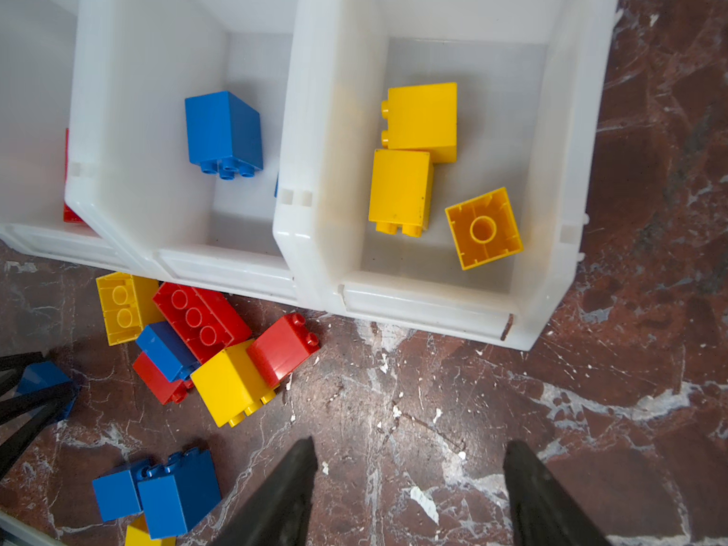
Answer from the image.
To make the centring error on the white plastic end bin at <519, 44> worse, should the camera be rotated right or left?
left
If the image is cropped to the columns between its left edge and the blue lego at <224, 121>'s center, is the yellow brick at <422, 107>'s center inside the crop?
no
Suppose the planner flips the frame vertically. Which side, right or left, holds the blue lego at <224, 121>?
left
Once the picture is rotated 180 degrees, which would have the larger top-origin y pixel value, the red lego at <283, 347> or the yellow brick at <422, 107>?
the yellow brick
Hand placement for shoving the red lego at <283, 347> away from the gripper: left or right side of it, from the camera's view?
right
